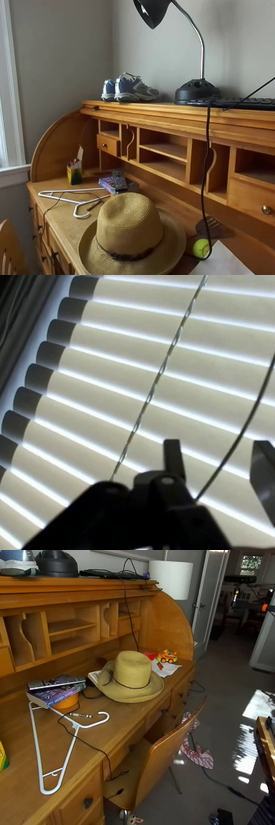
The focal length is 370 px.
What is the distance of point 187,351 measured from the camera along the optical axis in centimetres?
25.8

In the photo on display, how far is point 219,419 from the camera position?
0.233 meters

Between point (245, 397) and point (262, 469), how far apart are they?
0.084 metres

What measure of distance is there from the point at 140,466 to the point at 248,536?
0.275ft

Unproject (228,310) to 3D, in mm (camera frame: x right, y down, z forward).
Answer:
(61, -68, 250)

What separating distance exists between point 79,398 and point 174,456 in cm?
16.6

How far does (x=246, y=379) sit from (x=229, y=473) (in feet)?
0.195

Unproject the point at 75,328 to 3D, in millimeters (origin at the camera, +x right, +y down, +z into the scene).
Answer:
(-52, -71, 317)

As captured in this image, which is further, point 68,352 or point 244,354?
point 68,352

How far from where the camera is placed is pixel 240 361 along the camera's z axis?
0.236m

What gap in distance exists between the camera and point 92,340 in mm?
305

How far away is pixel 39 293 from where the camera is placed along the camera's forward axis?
331 millimetres

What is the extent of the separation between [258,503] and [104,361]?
157 mm

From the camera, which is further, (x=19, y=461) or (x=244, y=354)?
(x=19, y=461)

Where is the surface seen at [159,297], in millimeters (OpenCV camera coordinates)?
(17, -86, 282)

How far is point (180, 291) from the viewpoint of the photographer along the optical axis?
27.4cm

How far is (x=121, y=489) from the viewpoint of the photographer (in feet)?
0.393

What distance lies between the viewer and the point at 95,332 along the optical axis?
306 millimetres

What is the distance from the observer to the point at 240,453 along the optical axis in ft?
0.725
